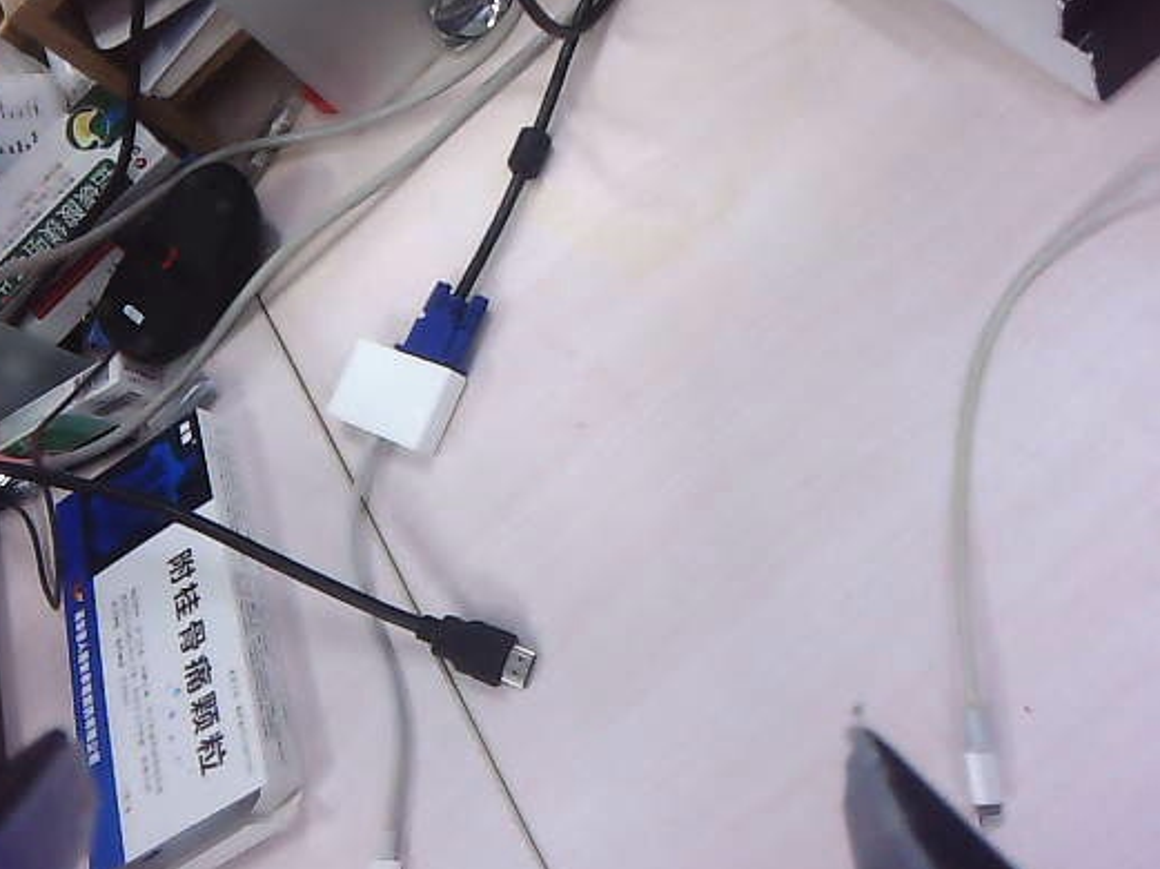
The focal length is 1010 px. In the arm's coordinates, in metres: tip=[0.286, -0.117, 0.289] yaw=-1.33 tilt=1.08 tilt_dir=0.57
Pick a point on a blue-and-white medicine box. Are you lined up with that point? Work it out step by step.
Blue-and-white medicine box: pixel (183, 671)
Going straight down, the gripper lands at: (984, 859)
Error right in the image ≈ -0.308 m
Error up in the image ≈ 0.068 m
Image right, in the arm's axes = (cos(yaw), sin(yaw)) = (cos(-1.33), sin(-1.33)) = (0.238, -0.971)
Image up, in the arm's axes = (-sin(yaw), cos(yaw)) = (0.971, 0.238)
Move = error right × image right + error up × image up = -0.308 × (0.238, -0.971) + 0.068 × (0.971, 0.238) = (-0.007, 0.315) m
New position = tip + move = (0.286, -0.117) + (-0.007, 0.315) = (0.279, 0.198) m
Distance to move = √((-0.007)² + 0.315²) = 0.315 m
Lined up (within 0.02 m)? 0.315 ≥ 0.02, so no
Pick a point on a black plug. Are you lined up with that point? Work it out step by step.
Black plug: pixel (482, 651)
Going straight down, the gripper lands at: (984, 859)
Error right in the image ≈ -0.164 m
Error up in the image ≈ 0.068 m
Image right, in the arm's axes = (cos(yaw), sin(yaw)) = (cos(-1.33), sin(-1.33)) = (0.238, -0.971)
Image up, in the arm's axes = (-sin(yaw), cos(yaw)) = (0.971, 0.238)
Move = error right × image right + error up × image up = -0.164 × (0.238, -0.971) + 0.068 × (0.971, 0.238) = (0.027, 0.175) m
New position = tip + move = (0.286, -0.117) + (0.027, 0.175) = (0.313, 0.058) m
Distance to move = √(0.027² + 0.175²) = 0.177 m
Lined up (within 0.02 m)? 0.177 ≥ 0.02, so no
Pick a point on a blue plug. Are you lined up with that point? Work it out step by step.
Blue plug: pixel (444, 328)
Going straight down, the gripper lands at: (984, 859)
Error right in the image ≈ -0.187 m
Error up in the image ≈ 0.210 m
Image right, in the arm's axes = (cos(yaw), sin(yaw)) = (cos(-1.33), sin(-1.33)) = (0.238, -0.971)
Image up, in the arm's axes = (-sin(yaw), cos(yaw)) = (0.971, 0.238)
Move = error right × image right + error up × image up = -0.187 × (0.238, -0.971) + 0.210 × (0.971, 0.238) = (0.159, 0.232) m
New position = tip + move = (0.286, -0.117) + (0.159, 0.232) = (0.445, 0.115) m
Distance to move = √(0.159² + 0.232²) = 0.281 m
Lined up (within 0.02 m)? 0.281 ≥ 0.02, so no
